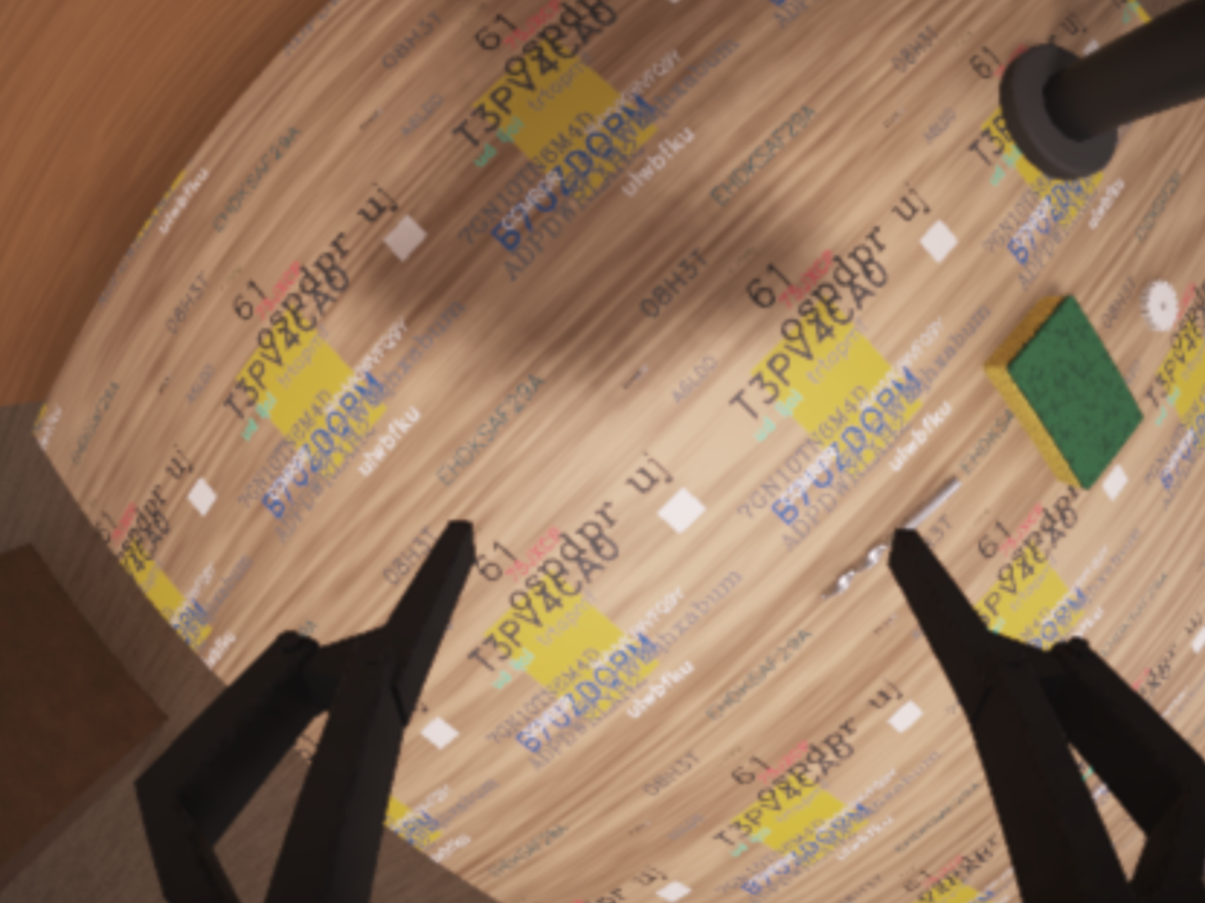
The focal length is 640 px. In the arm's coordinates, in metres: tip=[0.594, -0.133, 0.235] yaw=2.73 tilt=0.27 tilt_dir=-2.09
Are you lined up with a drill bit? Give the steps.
Drill bit: pixel (907, 521)
Spot straight below the gripper: (651, 425)
Error right in the picture ~ 0.147 m
Error up in the picture ~ -0.052 m
Picture right, in the arm's axes = (cos(yaw), sin(yaw)) = (cos(2.73), sin(2.73)) = (-0.916, 0.400)
Picture up, in the arm's axes = (-sin(yaw), cos(yaw)) = (-0.400, -0.916)
Move = error right * picture right + error up * picture up = 0.147 * (-0.916, 0.400) + (-0.052) * (-0.400, -0.916) = (-0.114, 0.106) m
New position = tip + move = (0.594, -0.133) + (-0.114, 0.106) = (0.480, -0.027) m
Distance to move = sqrt((-0.114)**2 + 0.106**2) = 0.156 m
Lined up (within 0.02 m)? 0.156 >= 0.02, so no
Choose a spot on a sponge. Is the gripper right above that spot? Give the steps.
Sponge: pixel (1064, 390)
Spot straight below the gripper: (651, 425)
Error right in the picture ~ 0.234 m
Error up in the picture ~ 0.026 m
Picture right, in the arm's axes = (cos(yaw), sin(yaw)) = (cos(2.73), sin(2.73)) = (-0.916, 0.400)
Picture up, in the arm's axes = (-sin(yaw), cos(yaw)) = (-0.400, -0.916)
Move = error right * picture right + error up * picture up = 0.234 * (-0.916, 0.400) + 0.026 * (-0.400, -0.916) = (-0.225, 0.070) m
New position = tip + move = (0.594, -0.133) + (-0.225, 0.070) = (0.369, -0.063) m
Distance to move = sqrt((-0.225)**2 + 0.070**2) = 0.236 m
Lined up (within 0.02 m)? 0.236 >= 0.02, so no
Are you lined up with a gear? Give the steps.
Gear: pixel (1159, 306)
Spot straight below the gripper: (651, 425)
Error right in the picture ~ 0.344 m
Error up in the picture ~ 0.084 m
Picture right, in the arm's axes = (cos(yaw), sin(yaw)) = (cos(2.73), sin(2.73)) = (-0.916, 0.400)
Picture up, in the arm's axes = (-sin(yaw), cos(yaw)) = (-0.400, -0.916)
Move = error right * picture right + error up * picture up = 0.344 * (-0.916, 0.400) + 0.084 * (-0.400, -0.916) = (-0.349, 0.061) m
New position = tip + move = (0.594, -0.133) + (-0.349, 0.061) = (0.245, -0.072) m
Distance to move = sqrt((-0.349)**2 + 0.061**2) = 0.354 m
Lined up (within 0.02 m)? 0.354 >= 0.02, so no
